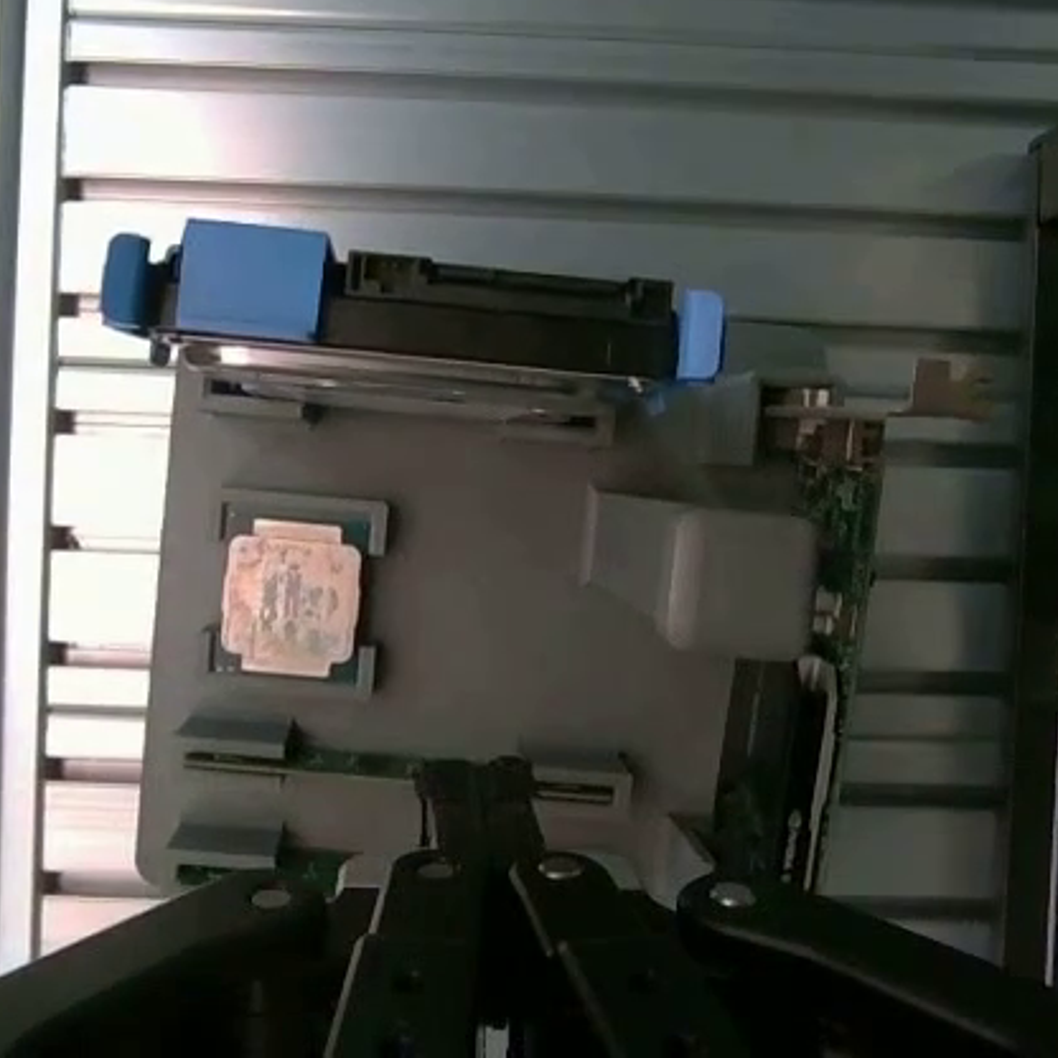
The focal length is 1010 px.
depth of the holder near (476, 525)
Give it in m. About 0.336 m.
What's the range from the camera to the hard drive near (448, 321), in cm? Roughly 18.9 cm.
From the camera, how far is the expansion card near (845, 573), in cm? Somewhere near 26.7 cm.
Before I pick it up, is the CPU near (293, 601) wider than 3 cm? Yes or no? yes
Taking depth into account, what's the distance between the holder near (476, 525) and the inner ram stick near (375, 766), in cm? Somewhere around 8.5 cm.
